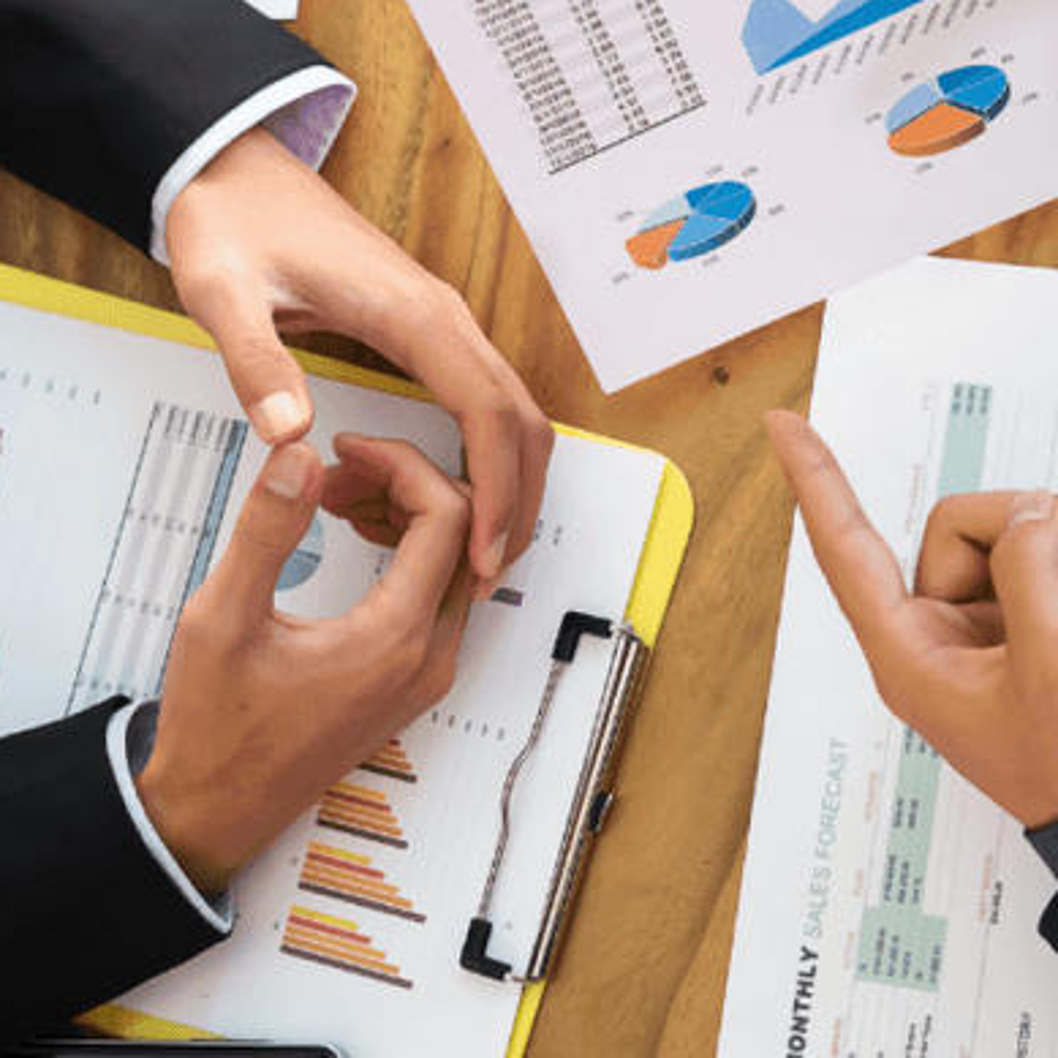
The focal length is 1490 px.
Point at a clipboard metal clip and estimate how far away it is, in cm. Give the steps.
Position in the image: (577, 806)
Edges: (504, 977), (618, 624)
Apparent span = sqrt((618 - 504)^2 + (977 - 624)^2) = 371 px
Actual span ≈ 11.5 cm
Distance from the camera = focal length * actual span / apparent span = 1490 * 11.5 / 371 = 46.2 cm
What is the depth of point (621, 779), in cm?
46.9
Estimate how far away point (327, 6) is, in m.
0.488
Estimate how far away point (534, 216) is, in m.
0.484
